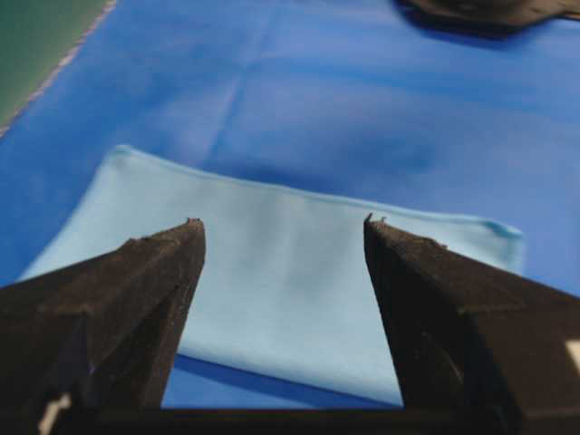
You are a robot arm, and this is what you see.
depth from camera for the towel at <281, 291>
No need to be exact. 362 millimeters.
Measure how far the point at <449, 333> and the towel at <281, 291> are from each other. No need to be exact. 265 millimeters.
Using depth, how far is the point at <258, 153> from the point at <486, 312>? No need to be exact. 370 millimeters.
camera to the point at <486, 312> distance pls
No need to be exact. 94 millimeters.
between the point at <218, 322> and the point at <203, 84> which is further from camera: The point at <203, 84>.
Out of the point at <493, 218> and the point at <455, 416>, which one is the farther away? The point at <493, 218>.
